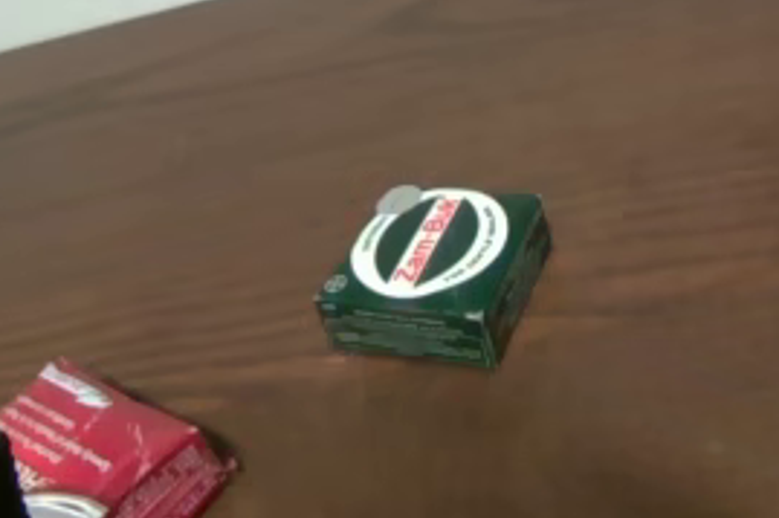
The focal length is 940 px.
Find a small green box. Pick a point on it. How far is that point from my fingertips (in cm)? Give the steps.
Where the fingertips would meet: at (433, 470), depth ~ 9.5 cm
Small green box: at (427, 290), depth ~ 31.1 cm
Forward = object depth - fingertip depth = 31.1 - 9.5 = 21.6 cm
Right of the fingertips ~ -0.4 cm
Down from the fingertips ~ 1.7 cm
Total distance = sqrt(forward**2 + right**2 + down**2) = sqrt(21.6**2 + (-0.4)**2 + 1.7**2) = 21.7 cm
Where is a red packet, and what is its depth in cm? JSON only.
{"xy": [125, 473], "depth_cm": 26.8}
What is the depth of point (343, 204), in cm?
40.6
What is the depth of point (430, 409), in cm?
30.4
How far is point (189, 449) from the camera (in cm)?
28.2
